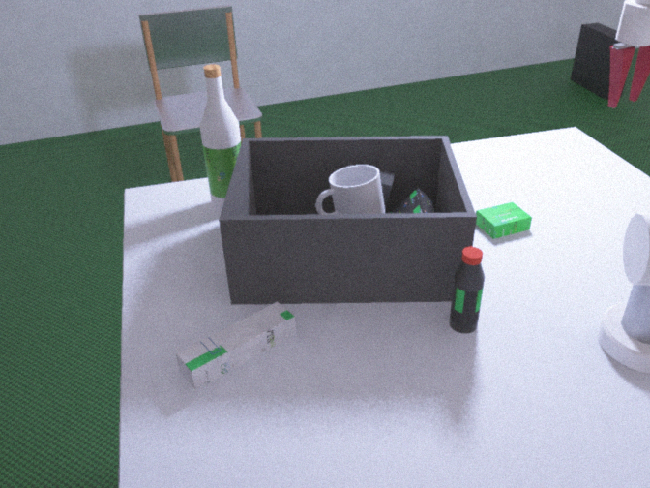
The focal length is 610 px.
* **distant one of the bottle at 467,291, the box at 503,220:** the box
* **the mug at 354,196 depth (from camera):** 104.7 centimetres
* **measured depth of the surface at 278,212:** 127.5 centimetres
* **extra camera distance the surface at 621,191 compared to the surface at 416,418:** 49.7 centimetres
